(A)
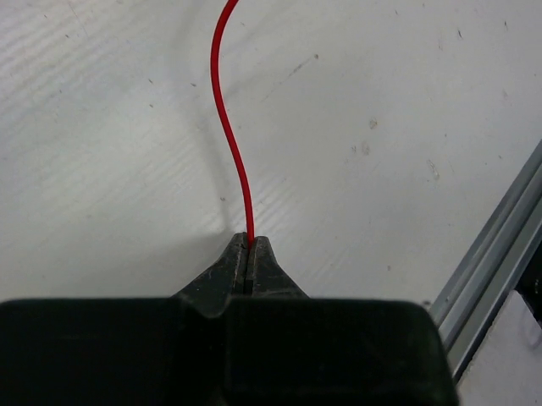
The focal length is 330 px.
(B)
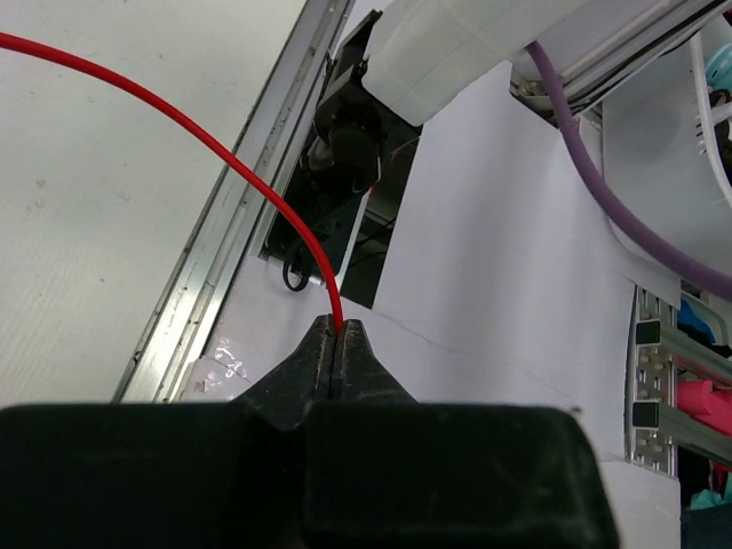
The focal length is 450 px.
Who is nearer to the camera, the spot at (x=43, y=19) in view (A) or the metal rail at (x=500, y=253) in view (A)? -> spot at (x=43, y=19) in view (A)
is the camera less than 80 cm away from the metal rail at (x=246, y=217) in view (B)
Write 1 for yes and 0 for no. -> 1
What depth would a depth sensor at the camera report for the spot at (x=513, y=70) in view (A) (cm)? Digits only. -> 24
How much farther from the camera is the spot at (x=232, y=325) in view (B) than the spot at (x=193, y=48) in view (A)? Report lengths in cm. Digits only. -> 21
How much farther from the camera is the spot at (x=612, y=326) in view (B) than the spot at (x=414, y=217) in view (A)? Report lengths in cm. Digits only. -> 38
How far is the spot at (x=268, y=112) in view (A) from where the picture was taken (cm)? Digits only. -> 16
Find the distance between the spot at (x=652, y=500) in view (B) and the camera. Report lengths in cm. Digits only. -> 52
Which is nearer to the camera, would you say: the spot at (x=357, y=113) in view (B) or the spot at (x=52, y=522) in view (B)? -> spot at (x=52, y=522) in view (B)
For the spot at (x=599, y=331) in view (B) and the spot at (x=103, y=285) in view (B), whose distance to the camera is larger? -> spot at (x=599, y=331) in view (B)
